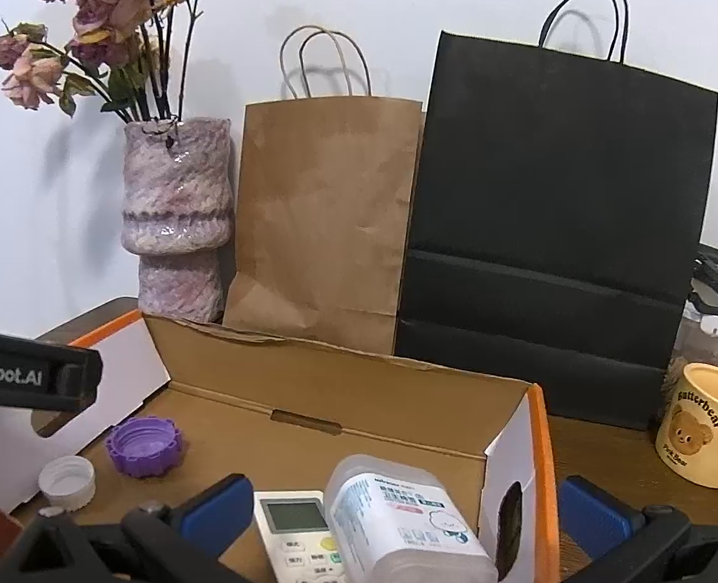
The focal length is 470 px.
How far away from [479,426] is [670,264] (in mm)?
220

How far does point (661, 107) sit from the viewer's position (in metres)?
0.312

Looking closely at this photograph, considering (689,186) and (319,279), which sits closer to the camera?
(689,186)

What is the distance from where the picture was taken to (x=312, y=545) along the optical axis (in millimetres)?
215

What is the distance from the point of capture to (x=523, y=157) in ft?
1.197

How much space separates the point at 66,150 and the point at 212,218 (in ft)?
1.300

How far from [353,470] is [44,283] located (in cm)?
79.6

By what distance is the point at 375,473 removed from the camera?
0.221 m

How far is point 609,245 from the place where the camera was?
0.354 m

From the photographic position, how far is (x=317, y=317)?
0.485 meters

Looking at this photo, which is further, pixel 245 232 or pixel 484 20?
pixel 245 232

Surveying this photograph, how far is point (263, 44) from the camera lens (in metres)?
0.513

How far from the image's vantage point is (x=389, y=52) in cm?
47.5

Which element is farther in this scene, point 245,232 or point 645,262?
point 245,232

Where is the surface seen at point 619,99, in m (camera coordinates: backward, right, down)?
(-0.326, 0.210, -0.172)

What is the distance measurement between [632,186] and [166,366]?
431mm

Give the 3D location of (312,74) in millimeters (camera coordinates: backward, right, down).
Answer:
(-507, -59, -257)
